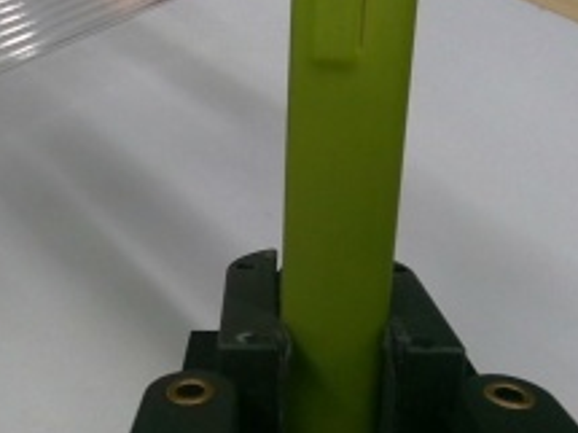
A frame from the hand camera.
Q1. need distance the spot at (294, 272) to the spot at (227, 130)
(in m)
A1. 0.195 m.

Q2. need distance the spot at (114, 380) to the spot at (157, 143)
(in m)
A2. 0.115 m.

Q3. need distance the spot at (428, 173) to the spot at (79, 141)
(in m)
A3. 0.154 m.

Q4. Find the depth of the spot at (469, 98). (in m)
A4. 0.293 m.

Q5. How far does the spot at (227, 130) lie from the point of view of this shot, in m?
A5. 0.268 m.

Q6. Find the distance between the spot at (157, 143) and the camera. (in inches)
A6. 10.2 in.

